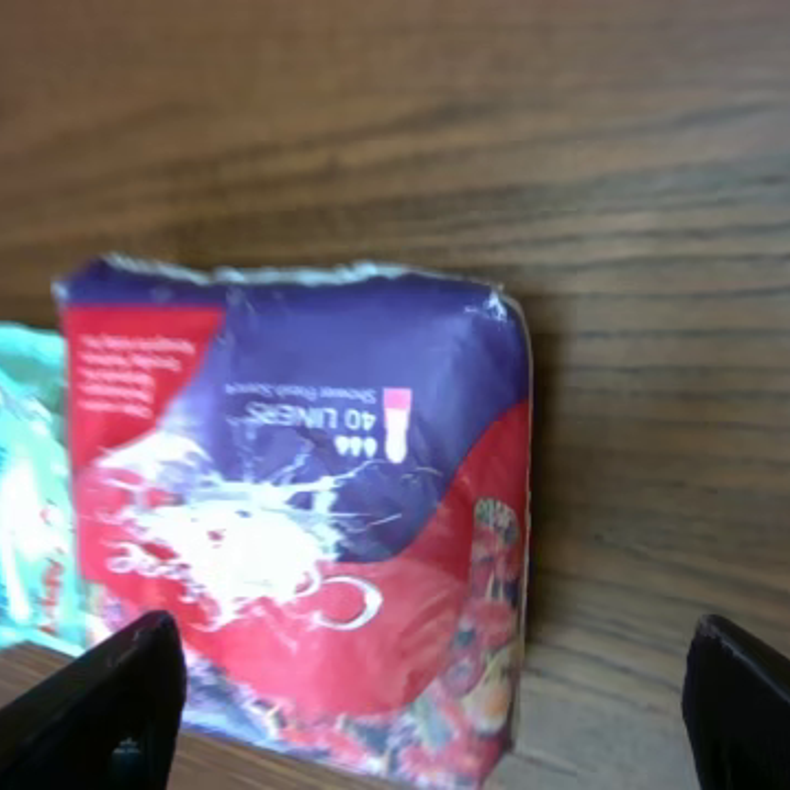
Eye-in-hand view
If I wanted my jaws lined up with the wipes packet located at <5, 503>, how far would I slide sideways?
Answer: left 145mm
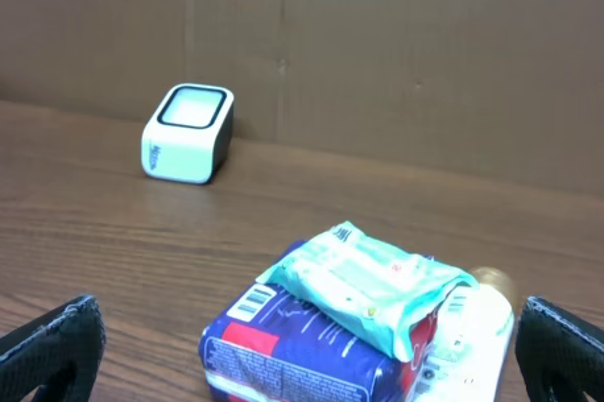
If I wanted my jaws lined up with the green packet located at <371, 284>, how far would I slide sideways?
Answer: right 37mm
